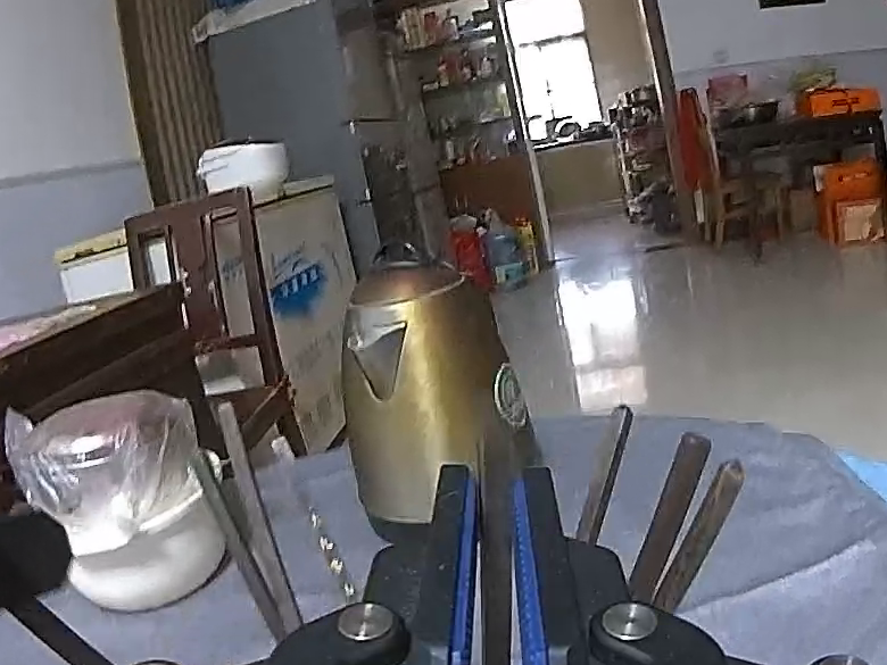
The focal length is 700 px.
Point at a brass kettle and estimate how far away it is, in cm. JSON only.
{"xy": [431, 392], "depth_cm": 49.7}
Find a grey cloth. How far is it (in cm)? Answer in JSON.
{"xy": [811, 572], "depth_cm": 37.8}
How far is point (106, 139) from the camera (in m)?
2.142
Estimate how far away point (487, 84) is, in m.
4.460
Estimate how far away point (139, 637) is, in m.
0.436
